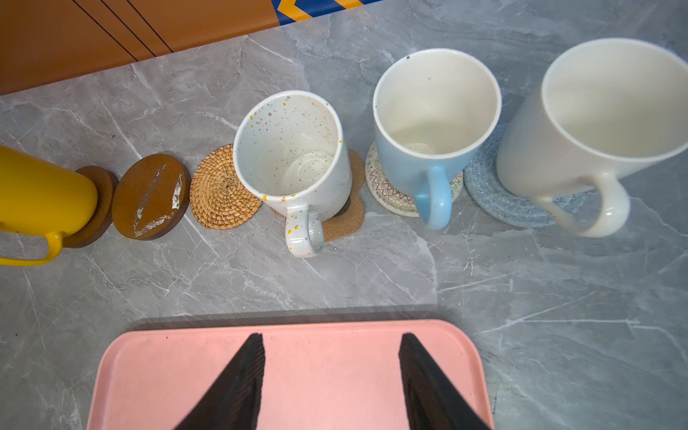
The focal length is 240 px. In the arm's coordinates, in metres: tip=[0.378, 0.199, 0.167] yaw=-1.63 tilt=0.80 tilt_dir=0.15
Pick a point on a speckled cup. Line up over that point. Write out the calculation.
Speckled cup: pixel (294, 156)
Going straight down, the gripper lands at: (365, 312)
Offset right in the picture ≈ -0.071 m
Offset up in the picture ≈ 0.155 m
Picture right, in the arm's axes = (cos(yaw), sin(yaw)) = (cos(-1.63), sin(-1.63)) = (-0.059, -0.998)
Picture up, in the arm's axes = (-sin(yaw), cos(yaw)) = (0.998, -0.059)
Move = offset right * picture right + offset up * picture up = -0.071 * (-0.059, -0.998) + 0.155 * (0.998, -0.059) = (0.159, 0.062) m
Goal = tip + move = (0.378, 0.199) + (0.159, 0.062) = (0.537, 0.261) m
Distance to move = sqrt(0.159^2 + 0.062^2) = 0.171 m
Already lined up (within 0.02 m)? 0.171 >= 0.02, so no
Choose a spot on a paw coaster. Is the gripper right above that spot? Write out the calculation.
Paw coaster: pixel (344, 223)
Going straight down, the gripper lands at: (365, 312)
Offset right in the picture ≈ -0.018 m
Offset up in the picture ≈ 0.084 m
Picture right, in the arm's axes = (cos(yaw), sin(yaw)) = (cos(-1.63), sin(-1.63)) = (-0.059, -0.998)
Picture up, in the arm's axes = (-sin(yaw), cos(yaw)) = (0.998, -0.059)
Move = offset right * picture right + offset up * picture up = -0.018 * (-0.059, -0.998) + 0.084 * (0.998, -0.059) = (0.085, 0.013) m
Goal = tip + move = (0.378, 0.199) + (0.085, 0.013) = (0.463, 0.212) m
Distance to move = sqrt(0.085^2 + 0.013^2) = 0.086 m
Lined up (within 0.02 m)? 0.086 >= 0.02, so no
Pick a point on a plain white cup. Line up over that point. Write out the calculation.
Plain white cup: pixel (610, 108)
Going straight down, the gripper lands at: (365, 312)
Offset right in the picture ≈ 0.194 m
Offset up in the picture ≈ 0.139 m
Picture right, in the arm's axes = (cos(yaw), sin(yaw)) = (cos(-1.63), sin(-1.63)) = (-0.059, -0.998)
Picture up, in the arm's axes = (-sin(yaw), cos(yaw)) = (0.998, -0.059)
Move = offset right * picture right + offset up * picture up = 0.194 * (-0.059, -0.998) + 0.139 * (0.998, -0.059) = (0.127, -0.202) m
Goal = tip + move = (0.378, 0.199) + (0.127, -0.202) = (0.505, -0.003) m
Distance to move = sqrt(0.127^2 + (-0.202)^2) = 0.239 m
Already lined up (within 0.02 m)? 0.239 >= 0.02, so no
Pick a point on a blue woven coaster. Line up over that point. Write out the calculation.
Blue woven coaster: pixel (495, 201)
Going straight down, the gripper lands at: (365, 312)
Offset right in the picture ≈ 0.133 m
Offset up in the picture ≈ 0.097 m
Picture right, in the arm's axes = (cos(yaw), sin(yaw)) = (cos(-1.63), sin(-1.63)) = (-0.059, -0.998)
Picture up, in the arm's axes = (-sin(yaw), cos(yaw)) = (0.998, -0.059)
Move = offset right * picture right + offset up * picture up = 0.133 * (-0.059, -0.998) + 0.097 * (0.998, -0.059) = (0.089, -0.138) m
Goal = tip + move = (0.378, 0.199) + (0.089, -0.138) = (0.467, 0.061) m
Distance to move = sqrt(0.089^2 + (-0.138)^2) = 0.164 m
Already lined up (within 0.02 m)? 0.164 >= 0.02, so no
